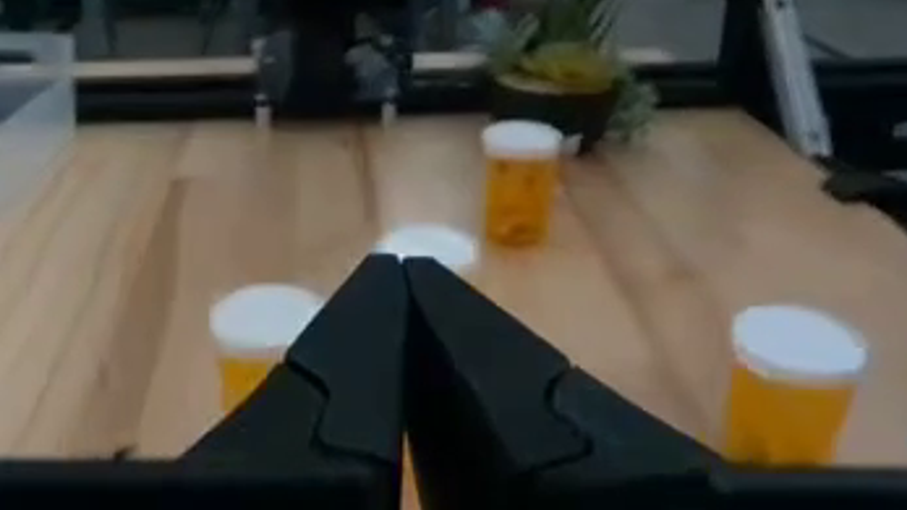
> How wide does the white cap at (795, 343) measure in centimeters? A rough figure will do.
5 cm
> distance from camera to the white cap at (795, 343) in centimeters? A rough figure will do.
32 cm
